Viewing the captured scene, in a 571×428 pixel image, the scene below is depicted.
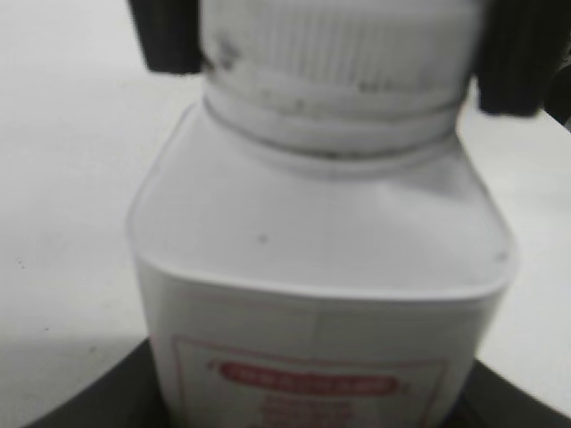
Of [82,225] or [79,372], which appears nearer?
[79,372]

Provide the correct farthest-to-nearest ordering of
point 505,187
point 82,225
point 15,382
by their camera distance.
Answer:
point 505,187
point 82,225
point 15,382

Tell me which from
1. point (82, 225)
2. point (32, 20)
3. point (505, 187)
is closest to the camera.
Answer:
point (82, 225)

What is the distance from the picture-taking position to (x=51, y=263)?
0.577ft

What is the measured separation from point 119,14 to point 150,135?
0.22m

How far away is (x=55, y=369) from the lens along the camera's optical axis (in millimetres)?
142

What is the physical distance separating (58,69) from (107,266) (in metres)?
0.20

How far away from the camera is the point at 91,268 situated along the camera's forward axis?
17.5cm

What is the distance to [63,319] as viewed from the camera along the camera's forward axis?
0.16 meters

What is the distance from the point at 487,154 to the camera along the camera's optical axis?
27.6 centimetres

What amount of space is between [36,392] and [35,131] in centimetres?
16.2

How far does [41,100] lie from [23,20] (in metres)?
0.15

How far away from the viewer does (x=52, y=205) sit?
0.20 m

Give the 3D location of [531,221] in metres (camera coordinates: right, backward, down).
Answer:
(0.126, -0.227, 0.011)

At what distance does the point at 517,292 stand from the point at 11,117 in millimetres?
280

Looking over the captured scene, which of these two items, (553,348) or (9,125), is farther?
(9,125)

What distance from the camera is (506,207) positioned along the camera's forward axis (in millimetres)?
234

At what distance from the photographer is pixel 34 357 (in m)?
0.14

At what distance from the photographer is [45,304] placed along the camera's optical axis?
6.32 inches

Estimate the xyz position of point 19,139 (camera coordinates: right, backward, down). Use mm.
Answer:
(-144, -240, -33)

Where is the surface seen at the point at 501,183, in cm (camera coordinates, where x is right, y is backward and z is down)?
(12.3, -25.2, -0.9)

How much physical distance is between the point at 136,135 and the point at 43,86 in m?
0.09

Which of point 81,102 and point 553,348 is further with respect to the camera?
point 81,102
